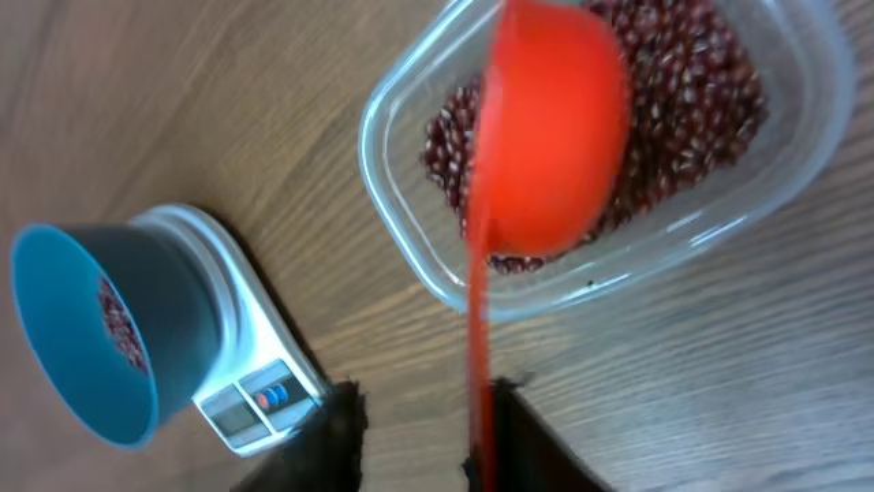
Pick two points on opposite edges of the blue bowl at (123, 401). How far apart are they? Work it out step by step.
Real size ≈ 14.1 cm
Edges: (56, 227), (181, 409)
Apparent size = √((181 − 56)² + (409 − 227)²) = 221 px
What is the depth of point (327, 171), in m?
0.30
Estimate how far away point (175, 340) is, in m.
0.28
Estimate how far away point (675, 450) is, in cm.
24.0
